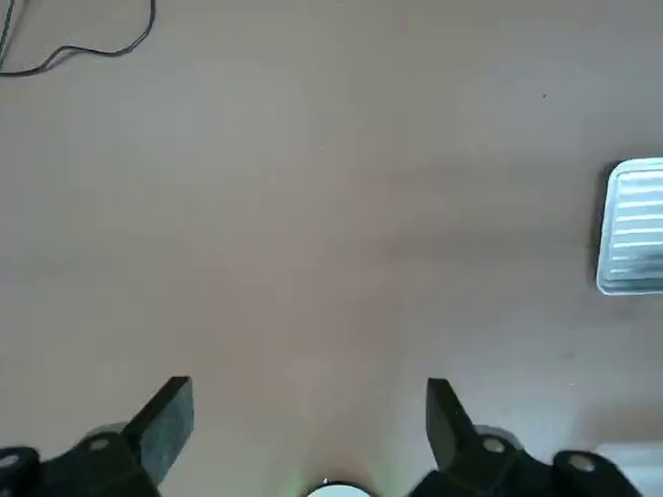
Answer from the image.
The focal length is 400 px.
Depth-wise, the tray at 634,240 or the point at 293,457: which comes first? tray at 634,240
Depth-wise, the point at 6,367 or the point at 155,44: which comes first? point at 155,44
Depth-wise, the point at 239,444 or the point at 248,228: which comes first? point at 248,228
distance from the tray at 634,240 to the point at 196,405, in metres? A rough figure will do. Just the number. 0.73
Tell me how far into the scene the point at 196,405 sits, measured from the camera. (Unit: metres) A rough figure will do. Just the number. 0.67
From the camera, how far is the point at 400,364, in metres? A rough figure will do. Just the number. 0.65
